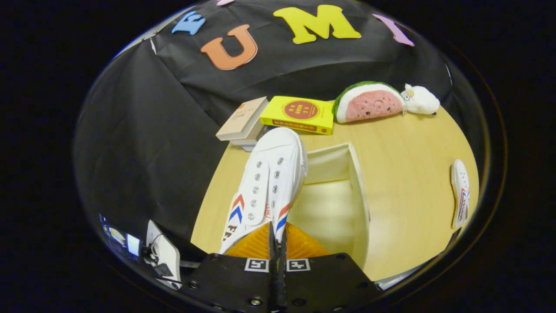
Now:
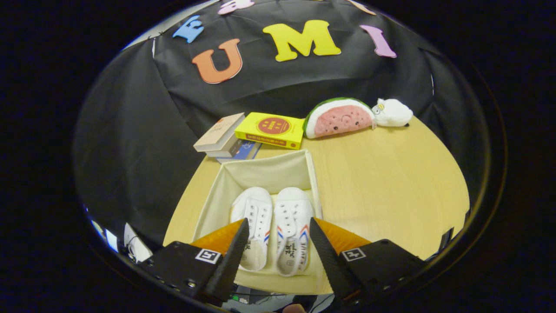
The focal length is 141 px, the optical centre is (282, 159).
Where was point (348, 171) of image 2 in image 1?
[382, 161]
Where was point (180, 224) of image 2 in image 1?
[210, 215]
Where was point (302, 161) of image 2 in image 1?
[344, 154]
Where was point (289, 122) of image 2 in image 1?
[317, 105]
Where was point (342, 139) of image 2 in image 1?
[374, 124]
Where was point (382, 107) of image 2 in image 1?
[411, 94]
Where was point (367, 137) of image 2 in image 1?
[398, 123]
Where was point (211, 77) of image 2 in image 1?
[225, 63]
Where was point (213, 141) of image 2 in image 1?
[237, 129]
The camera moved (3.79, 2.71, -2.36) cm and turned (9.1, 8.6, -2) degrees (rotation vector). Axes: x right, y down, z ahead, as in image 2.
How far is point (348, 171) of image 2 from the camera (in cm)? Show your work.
Same point in image 1: (382, 161)
Lens distortion: too large to triangulate
Depth by eye ≈ 38.8 cm
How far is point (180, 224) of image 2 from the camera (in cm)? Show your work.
Same point in image 1: (210, 215)
Lens distortion: too large to triangulate
Depth by eye ≈ 36.1 cm
